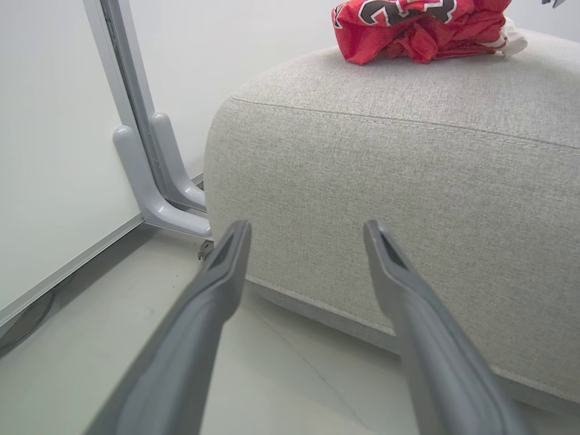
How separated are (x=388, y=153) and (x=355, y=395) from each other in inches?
12.68

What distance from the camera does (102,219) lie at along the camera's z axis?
1.716ft

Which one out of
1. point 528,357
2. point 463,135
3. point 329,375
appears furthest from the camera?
point 329,375

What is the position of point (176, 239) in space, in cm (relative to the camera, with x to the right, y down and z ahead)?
(-24.0, 4.6, 64.9)

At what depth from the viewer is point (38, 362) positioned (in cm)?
43.6

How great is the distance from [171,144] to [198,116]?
101 millimetres

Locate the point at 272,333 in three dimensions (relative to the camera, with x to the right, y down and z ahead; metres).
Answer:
(-0.025, 0.178, 0.459)

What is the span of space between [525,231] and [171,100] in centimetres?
60.5

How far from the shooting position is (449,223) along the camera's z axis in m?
0.219

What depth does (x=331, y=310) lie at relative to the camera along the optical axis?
1.113 feet

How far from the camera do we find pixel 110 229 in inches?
21.38

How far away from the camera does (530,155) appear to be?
18.6cm

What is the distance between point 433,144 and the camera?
213mm

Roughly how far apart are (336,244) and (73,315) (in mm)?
470

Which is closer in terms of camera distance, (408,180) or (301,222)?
(408,180)

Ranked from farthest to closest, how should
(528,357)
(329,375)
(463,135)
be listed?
1. (329,375)
2. (528,357)
3. (463,135)

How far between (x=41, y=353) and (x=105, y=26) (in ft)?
1.605

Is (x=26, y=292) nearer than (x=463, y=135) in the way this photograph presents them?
No

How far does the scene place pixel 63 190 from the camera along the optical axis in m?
0.454

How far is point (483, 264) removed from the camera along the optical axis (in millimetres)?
219

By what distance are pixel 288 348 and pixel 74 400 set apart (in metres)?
0.282

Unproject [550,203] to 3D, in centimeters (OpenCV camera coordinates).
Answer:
(17.8, -0.9, 18.3)
